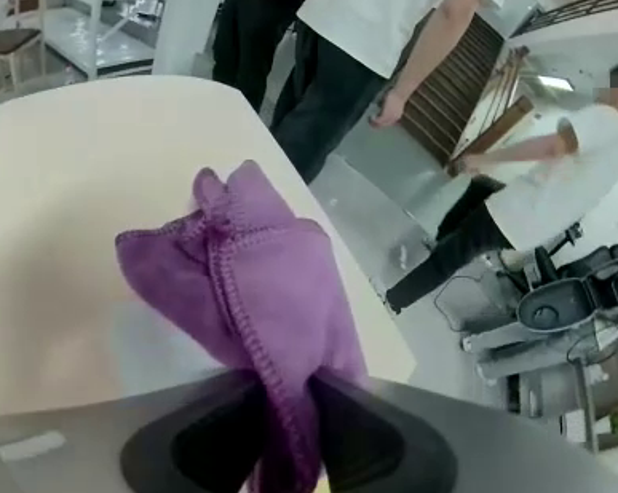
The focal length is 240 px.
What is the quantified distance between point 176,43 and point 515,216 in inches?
77.41

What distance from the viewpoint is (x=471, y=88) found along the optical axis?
116.61 inches

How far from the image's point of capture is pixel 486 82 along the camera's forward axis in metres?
3.03

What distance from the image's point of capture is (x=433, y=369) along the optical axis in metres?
1.29

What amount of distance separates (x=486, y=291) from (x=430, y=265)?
953 millimetres

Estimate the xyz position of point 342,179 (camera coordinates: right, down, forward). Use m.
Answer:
(0.211, -0.419, 1.473)

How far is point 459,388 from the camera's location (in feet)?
4.32

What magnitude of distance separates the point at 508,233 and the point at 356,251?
0.85 metres

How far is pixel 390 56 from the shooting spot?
20.52 inches

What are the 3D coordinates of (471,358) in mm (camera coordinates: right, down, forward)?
(1233, 828, 1538)

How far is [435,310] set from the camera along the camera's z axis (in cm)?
159.3

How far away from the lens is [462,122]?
2873 mm

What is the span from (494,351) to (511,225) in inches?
62.28

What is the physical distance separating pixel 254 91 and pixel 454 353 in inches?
79.24

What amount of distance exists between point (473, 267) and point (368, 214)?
0.92 metres

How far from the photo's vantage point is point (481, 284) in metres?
1.55

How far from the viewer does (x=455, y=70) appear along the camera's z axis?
2.94m

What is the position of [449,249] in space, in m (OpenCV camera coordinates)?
(0.585, 0.012, 0.935)
